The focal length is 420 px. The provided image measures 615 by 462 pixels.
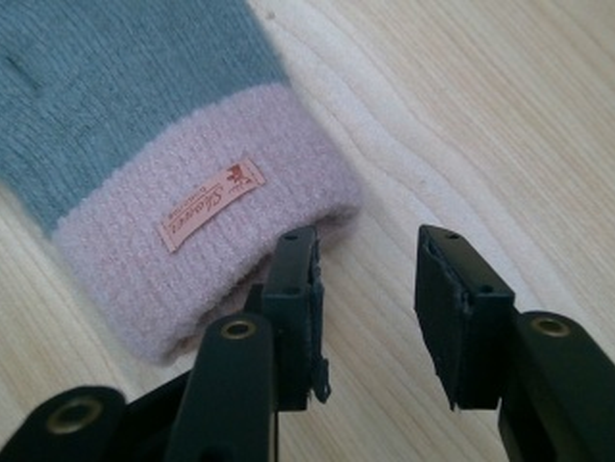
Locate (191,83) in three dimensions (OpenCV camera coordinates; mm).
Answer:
(-40, -51, 148)

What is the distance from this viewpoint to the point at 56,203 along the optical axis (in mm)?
139

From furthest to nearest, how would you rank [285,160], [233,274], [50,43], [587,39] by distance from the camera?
[587,39]
[50,43]
[285,160]
[233,274]

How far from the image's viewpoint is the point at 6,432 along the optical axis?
5.33 inches

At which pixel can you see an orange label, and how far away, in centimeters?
(212, 203), 12.5 centimeters

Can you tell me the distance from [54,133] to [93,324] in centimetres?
6.5

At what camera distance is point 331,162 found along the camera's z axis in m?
0.119

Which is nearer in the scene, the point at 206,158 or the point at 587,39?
the point at 206,158

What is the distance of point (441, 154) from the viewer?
0.163m

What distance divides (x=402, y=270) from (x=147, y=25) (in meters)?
0.129

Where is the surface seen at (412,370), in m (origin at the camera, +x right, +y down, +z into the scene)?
(0.037, 0.050, 0.146)

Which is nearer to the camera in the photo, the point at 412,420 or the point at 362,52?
the point at 412,420

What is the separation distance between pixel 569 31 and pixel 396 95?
0.087 m

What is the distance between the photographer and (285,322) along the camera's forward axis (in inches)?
2.87

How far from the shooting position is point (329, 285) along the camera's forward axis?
150 mm

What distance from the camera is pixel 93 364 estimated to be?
140 mm

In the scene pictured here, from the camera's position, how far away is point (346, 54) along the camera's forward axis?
0.552 ft

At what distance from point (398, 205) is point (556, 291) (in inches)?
2.74
